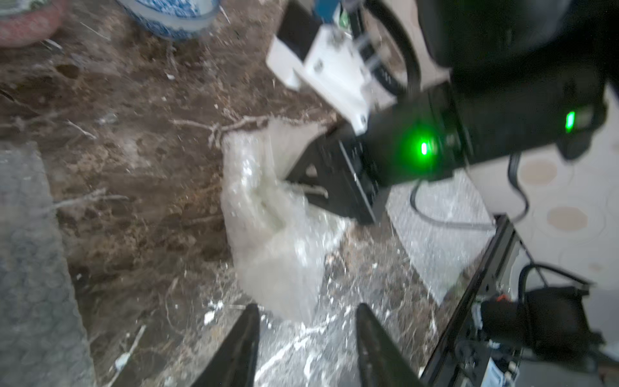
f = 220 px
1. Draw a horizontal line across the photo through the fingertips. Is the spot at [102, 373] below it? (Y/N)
Y
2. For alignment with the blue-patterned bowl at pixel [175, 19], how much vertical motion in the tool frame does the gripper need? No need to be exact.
up by 14 centimetres
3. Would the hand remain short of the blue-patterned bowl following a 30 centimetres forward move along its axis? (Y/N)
N
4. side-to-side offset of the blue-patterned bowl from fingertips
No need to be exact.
left by 13 centimetres
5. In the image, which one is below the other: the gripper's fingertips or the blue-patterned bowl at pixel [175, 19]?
the gripper's fingertips
